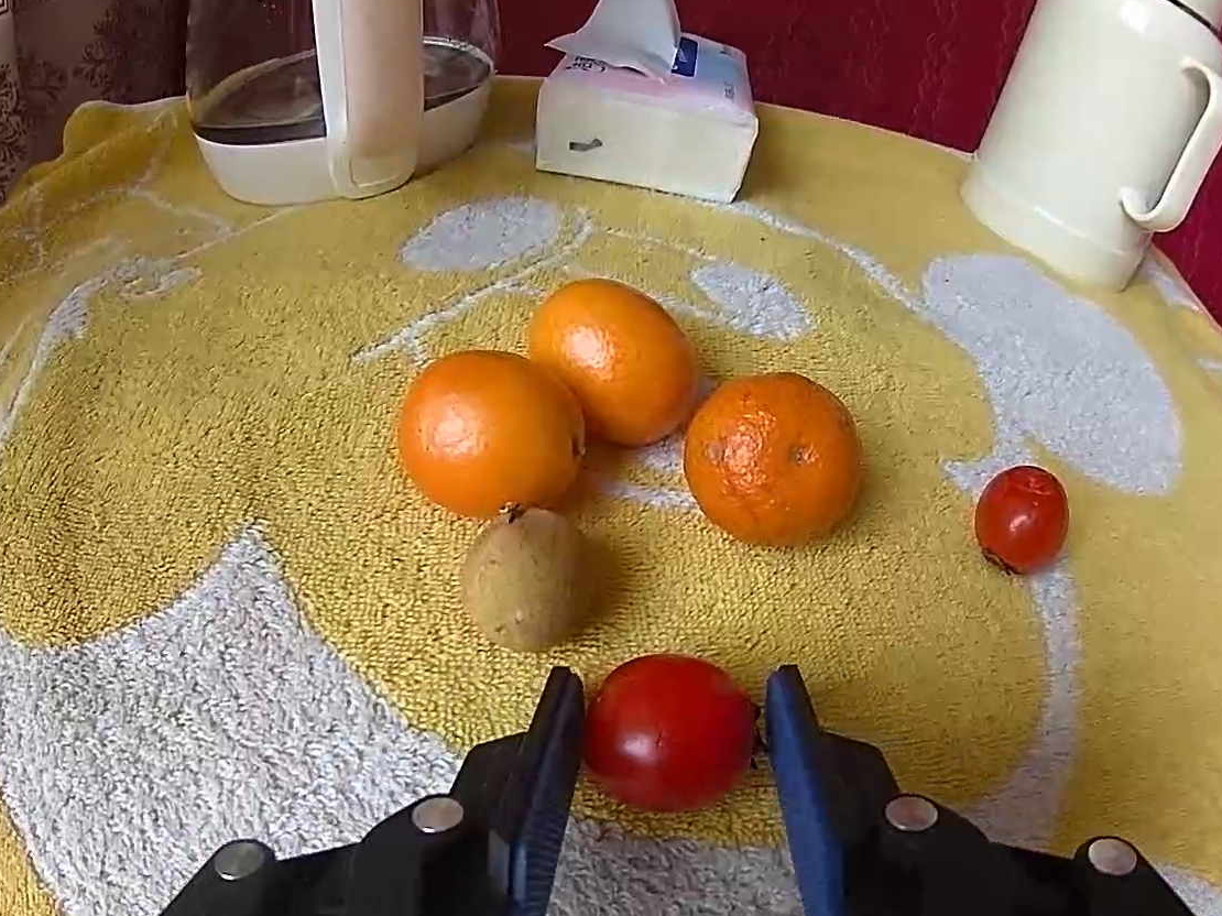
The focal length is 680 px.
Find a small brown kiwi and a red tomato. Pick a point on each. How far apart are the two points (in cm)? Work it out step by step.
Small brown kiwi: at (524, 578), depth ≈ 12.1 cm
Red tomato: at (670, 728), depth ≈ 10.6 cm
Gap across the image ≈ 3.5 cm
Depth gap = 12.1 - 10.6 = 1.5 cm
Total distance = √(gap across the image² + depth gap²) = √(3.5² + 1.5²) = 3.8 cm
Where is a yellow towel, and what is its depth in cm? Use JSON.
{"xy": [132, 599], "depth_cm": 11.9}
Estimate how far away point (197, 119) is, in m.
0.209
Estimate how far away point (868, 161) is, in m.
0.352
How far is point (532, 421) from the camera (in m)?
0.137
